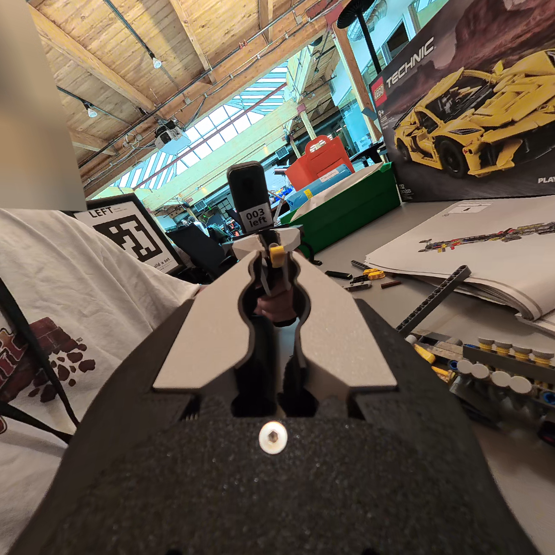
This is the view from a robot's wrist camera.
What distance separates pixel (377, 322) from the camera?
It's about 84 mm away.
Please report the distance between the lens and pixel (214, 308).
Somewhere near 90 mm.
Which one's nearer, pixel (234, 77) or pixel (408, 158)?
Closer: pixel (408, 158)
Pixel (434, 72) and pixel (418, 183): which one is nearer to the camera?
Looks like pixel (434, 72).
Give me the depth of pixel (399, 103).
I'd say 431 mm.
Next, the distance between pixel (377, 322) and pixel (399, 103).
They're about 520 mm apart.
